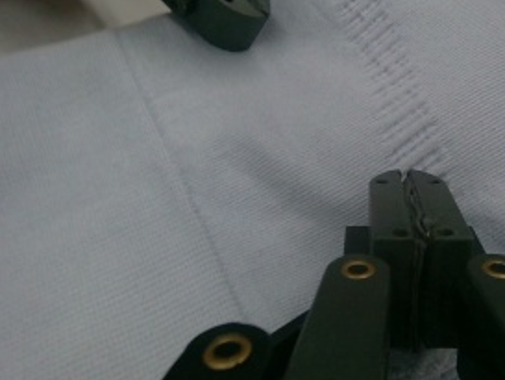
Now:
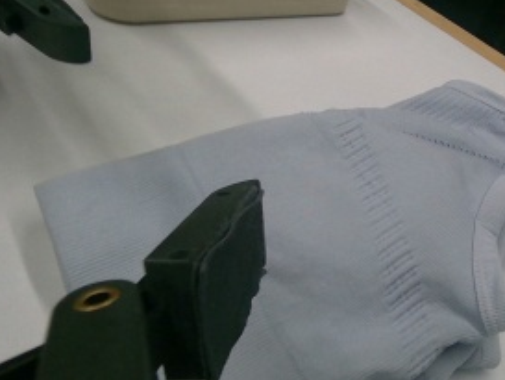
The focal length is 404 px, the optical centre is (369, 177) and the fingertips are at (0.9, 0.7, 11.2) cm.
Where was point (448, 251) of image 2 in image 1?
out of view
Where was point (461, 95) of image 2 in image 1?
out of view
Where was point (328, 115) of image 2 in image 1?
out of view
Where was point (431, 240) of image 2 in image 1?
[482, 151]
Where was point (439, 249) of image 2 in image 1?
[494, 165]
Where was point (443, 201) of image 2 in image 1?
out of view
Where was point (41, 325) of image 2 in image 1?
out of view
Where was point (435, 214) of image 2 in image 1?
[493, 102]
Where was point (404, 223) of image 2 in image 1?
[437, 124]
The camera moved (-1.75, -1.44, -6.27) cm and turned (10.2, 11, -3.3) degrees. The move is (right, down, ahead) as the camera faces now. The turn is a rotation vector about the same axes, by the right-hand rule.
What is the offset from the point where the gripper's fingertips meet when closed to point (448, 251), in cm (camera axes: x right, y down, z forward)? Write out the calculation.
In image 1: out of view, so can't triangulate
Estimated depth ≈ 17.1 cm
Right of the camera = (x - centre x) × depth / focal length = (448 - 369) × 17.1 / 404 = 3.3 cm
Down from the camera = (y - centre y) × depth / focal length = (251 - 177) × 17.1 / 404 = 3.1 cm
Offset = (right, down, depth) - fingertips = (3.3, 3.1, 17.1) - (0.9, 0.7, 11.2) = (2.4, 2.4, 5.9) cm
If I closed now, would that point be between the fingertips? no
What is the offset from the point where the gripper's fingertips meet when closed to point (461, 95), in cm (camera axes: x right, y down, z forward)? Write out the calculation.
In image 1: out of view, so can't triangulate
Estimated depth ≈ 29.0 cm
Right of the camera = (x - centre x) × depth / focal length = (461 - 369) × 29.0 / 404 = 6.6 cm
Down from the camera = (y - centre y) × depth / focal length = (95 - 177) × 29.0 / 404 = -5.9 cm
Offset = (right, down, depth) - fingertips = (6.6, -5.9, 29.0) - (0.9, 0.7, 11.2) = (5.7, -6.6, 17.8) cm
If I closed now, would that point be between the fingertips? no
